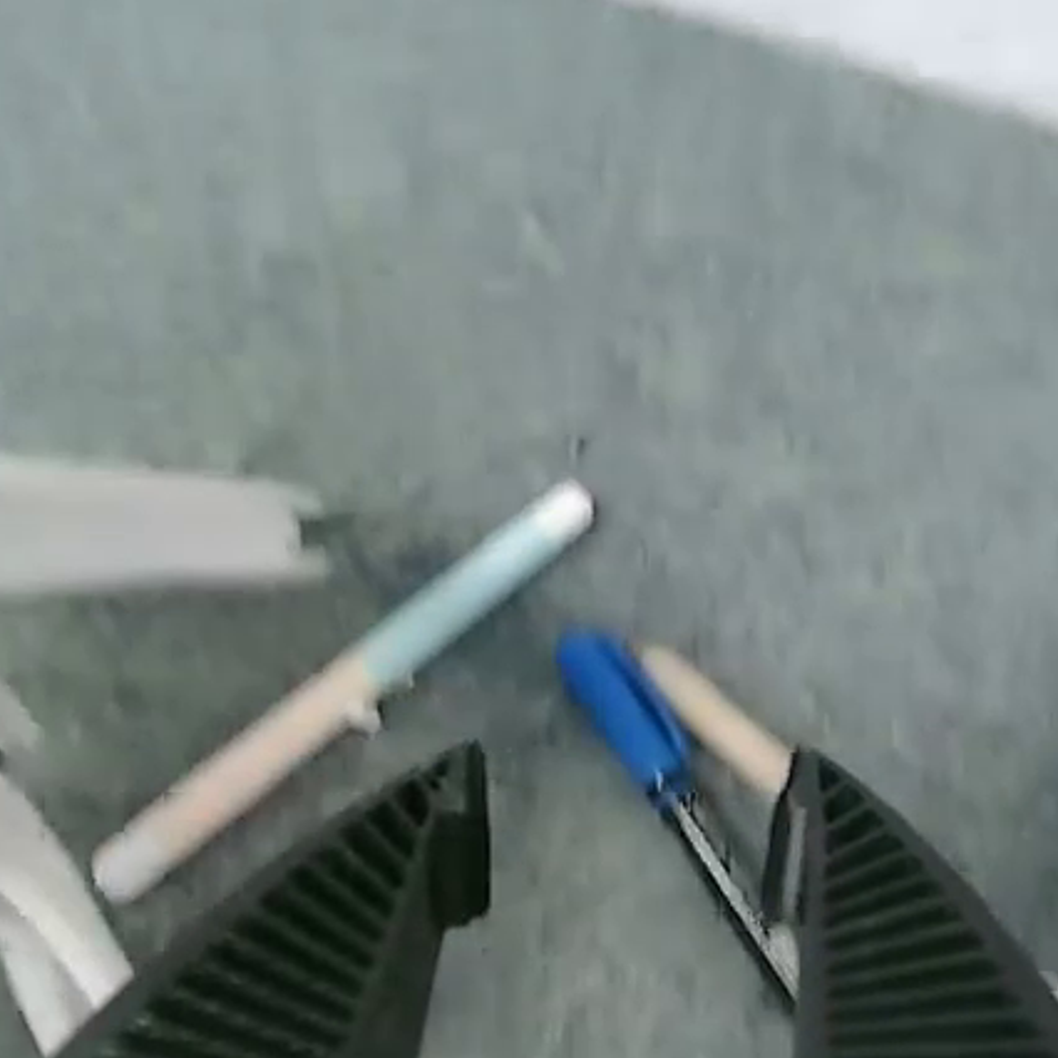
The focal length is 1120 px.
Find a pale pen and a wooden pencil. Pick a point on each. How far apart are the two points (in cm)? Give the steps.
Pale pen: at (376, 656), depth ~ 26.8 cm
Wooden pencil: at (714, 716), depth ~ 26.1 cm
Offset across the image ~ 8.1 cm
Depth offset = 26.8 - 26.1 = 0.7 cm
Total distance = sqrt(offset across the image**2 + depth offset**2) = sqrt(8.1**2 + 0.7**2) = 8.1 cm
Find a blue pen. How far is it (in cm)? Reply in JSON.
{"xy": [622, 701], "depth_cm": 25.2}
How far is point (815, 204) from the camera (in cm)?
34.4
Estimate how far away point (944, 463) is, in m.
0.295
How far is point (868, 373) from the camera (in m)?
0.311
